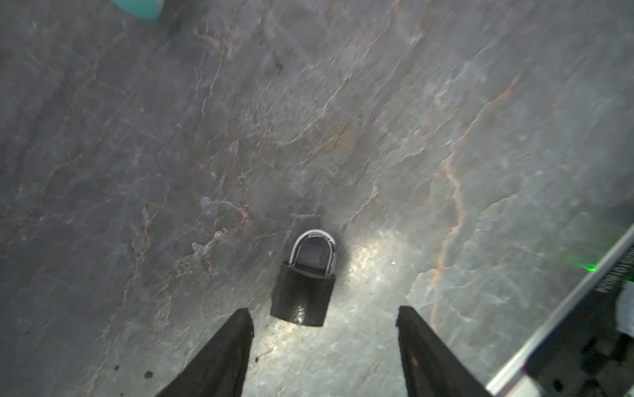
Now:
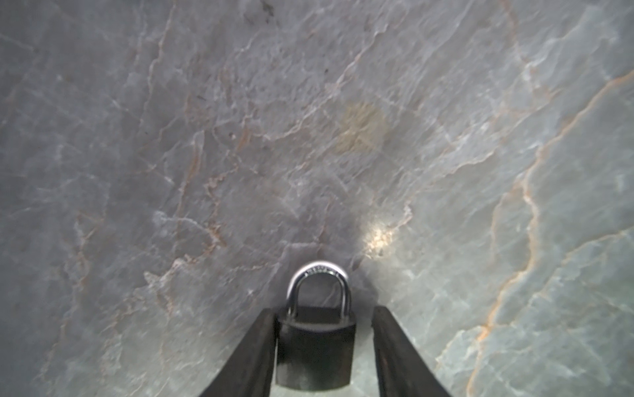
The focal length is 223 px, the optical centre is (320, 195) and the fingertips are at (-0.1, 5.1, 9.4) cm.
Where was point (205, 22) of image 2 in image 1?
[240, 74]
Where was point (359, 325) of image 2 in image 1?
[338, 279]
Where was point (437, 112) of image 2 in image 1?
[387, 124]
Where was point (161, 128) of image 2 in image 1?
[209, 140]
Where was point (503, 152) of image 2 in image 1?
[430, 147]
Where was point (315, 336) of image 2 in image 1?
[307, 280]
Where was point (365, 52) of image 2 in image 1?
[339, 90]
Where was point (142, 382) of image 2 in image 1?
[185, 335]
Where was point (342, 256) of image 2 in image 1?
[333, 222]
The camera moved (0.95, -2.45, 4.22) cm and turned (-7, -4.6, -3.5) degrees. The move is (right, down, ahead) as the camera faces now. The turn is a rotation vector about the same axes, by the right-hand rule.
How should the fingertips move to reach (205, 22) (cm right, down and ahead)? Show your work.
Same point in image 1: (240, 74)
Lens distortion: small
Without the rotation = (240, 74) rotated by (7, 4.6, 3.5) degrees = (263, 35)
Parallax in x = 263 − 205 = 58 px
Pixels from centre = 263 − 320 = -57 px
Depth = (focal length × move right − pixels from centre × move ahead) ÷ parallax = (223 × 0.95 − (-57) × 4.22) ÷ 58 = (211.85 − (-240.54)) ÷ 58 = 452.39 ÷ 58 = 7.8 cm
Right of the camera ≈ -4.1 cm
Down from the camera ≈ -5.7 cm
From the fingertips = (right, down, depth) − fingertips = (-4.1, -5.7, 7.8) − (-0.1, 5.1, 9.4) = (-4.0, -10.8, -1.6) cm
Between the fingers? no
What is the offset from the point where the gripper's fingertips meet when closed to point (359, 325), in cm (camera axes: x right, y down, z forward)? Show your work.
Same point in image 1: (338, 279)
Lens distortion: small
Without the rotation = (338, 279) rotated by (7, 4.6, 3.5) degrees = (351, 251)
Parallax in y = 251 − 325 = -74 px
Pixels from centre = 251 − 195 = 56 px
Depth = (focal length × move down − pixels from centre × move ahead) ÷ parallax = (223 × (-2.45) − 56 × 4.22) ÷ (-74) = (-546.35 − 236.32) ÷ (-74) = -782.67 ÷ (-74) = 10.6 cm
Right of the camera ≈ 1.8 cm
Down from the camera ≈ 5.8 cm
From the fingertips = (right, down, depth) − fingertips = (1.8, 5.8, 10.6) − (-0.1, 5.1, 9.4) = (1.9, 0.7, 1.2) cm
Between the fingers? maybe
